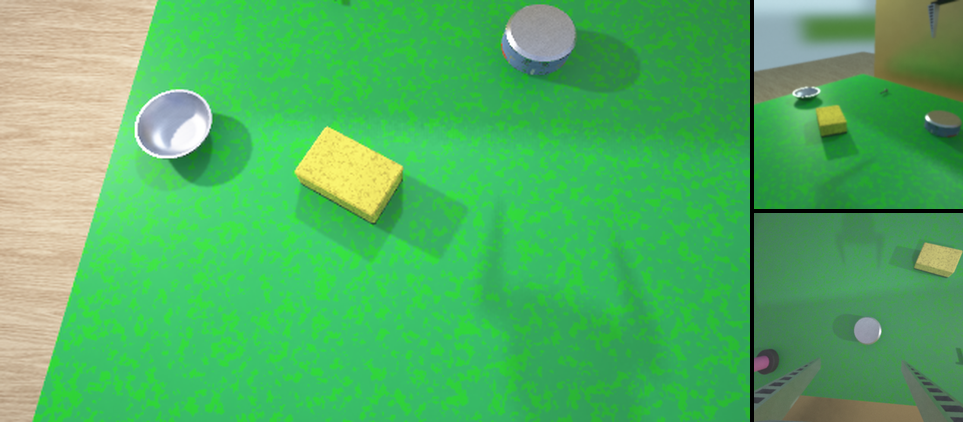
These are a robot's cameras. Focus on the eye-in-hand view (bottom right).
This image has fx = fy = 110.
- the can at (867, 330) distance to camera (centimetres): 32
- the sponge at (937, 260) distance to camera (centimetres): 29
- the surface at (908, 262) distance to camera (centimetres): 35
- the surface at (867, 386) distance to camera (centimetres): 34
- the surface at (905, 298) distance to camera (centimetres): 33
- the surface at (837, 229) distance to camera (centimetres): 44
